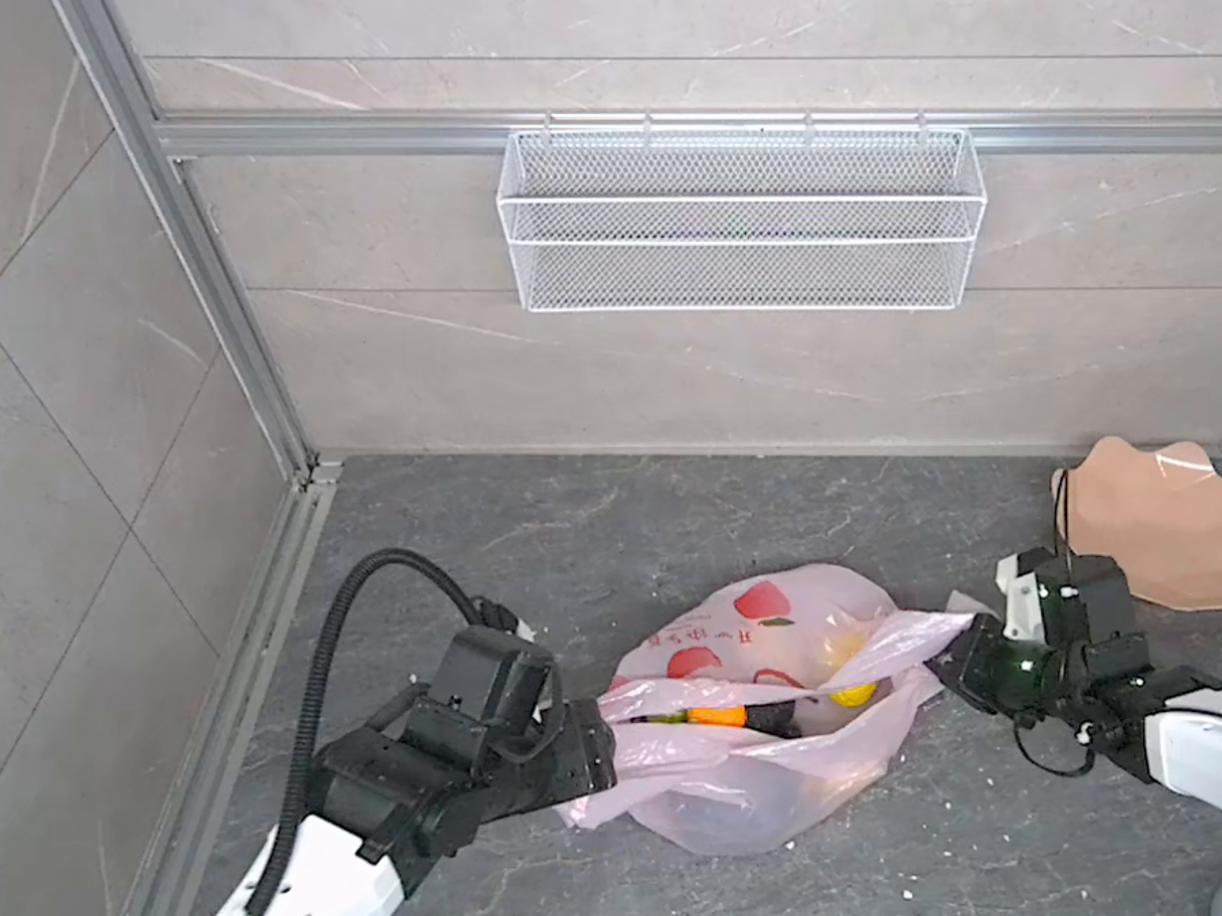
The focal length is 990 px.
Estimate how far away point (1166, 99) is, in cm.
92.5
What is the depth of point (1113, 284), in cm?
108.4
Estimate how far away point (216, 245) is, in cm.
102.3
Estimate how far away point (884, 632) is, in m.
0.847
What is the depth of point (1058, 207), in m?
1.006
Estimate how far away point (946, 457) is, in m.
1.232
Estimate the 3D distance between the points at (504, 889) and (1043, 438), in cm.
82.8
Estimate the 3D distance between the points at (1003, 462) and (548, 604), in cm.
58.1
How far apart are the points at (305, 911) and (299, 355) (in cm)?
83.5
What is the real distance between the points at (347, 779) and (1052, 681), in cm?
50.9
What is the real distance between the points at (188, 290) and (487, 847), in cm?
65.3
